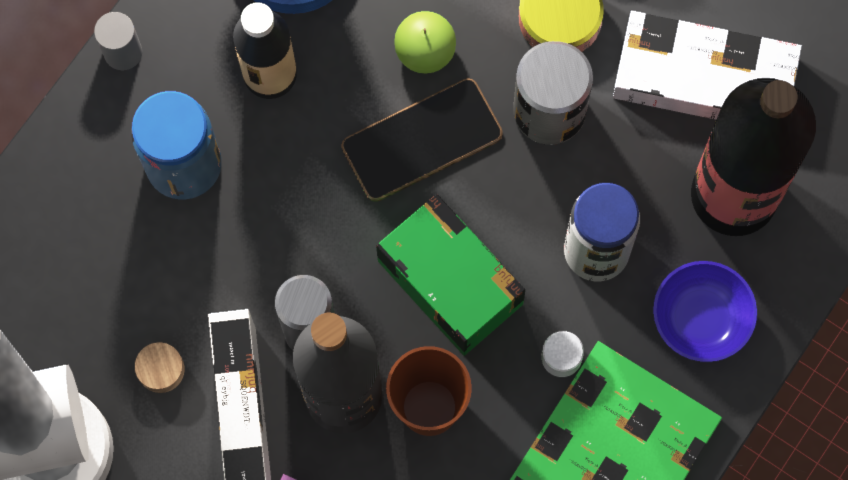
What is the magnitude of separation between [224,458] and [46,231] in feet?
1.051

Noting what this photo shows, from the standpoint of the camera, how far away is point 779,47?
223.4 centimetres

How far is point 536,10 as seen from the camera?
2.248 metres

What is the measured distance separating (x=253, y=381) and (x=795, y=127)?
55.9cm

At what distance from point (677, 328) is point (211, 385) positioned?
46.2 centimetres

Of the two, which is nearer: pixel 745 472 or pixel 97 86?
pixel 97 86

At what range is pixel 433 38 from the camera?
221.9 centimetres

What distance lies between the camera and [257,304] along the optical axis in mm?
2210

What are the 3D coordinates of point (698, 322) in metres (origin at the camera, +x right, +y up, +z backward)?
(0.271, -0.081, -2.197)

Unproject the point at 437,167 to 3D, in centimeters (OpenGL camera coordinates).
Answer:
(1.4, 7.3, -223.5)

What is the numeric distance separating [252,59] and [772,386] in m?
0.600

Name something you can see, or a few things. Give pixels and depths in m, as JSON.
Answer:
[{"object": "bottle", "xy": [338, 373], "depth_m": 1.966}, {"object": "cylinder", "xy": [118, 40], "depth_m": 2.212}]

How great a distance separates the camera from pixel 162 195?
2.239 m

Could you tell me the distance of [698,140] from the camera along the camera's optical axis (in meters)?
2.249

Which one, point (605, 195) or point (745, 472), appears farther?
point (745, 472)

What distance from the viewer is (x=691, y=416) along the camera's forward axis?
7.108 feet

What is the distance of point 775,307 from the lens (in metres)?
2.205
